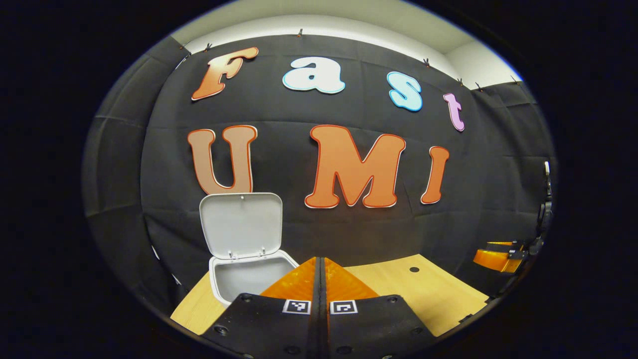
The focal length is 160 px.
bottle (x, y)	Not in frame
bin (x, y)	(249, 279)
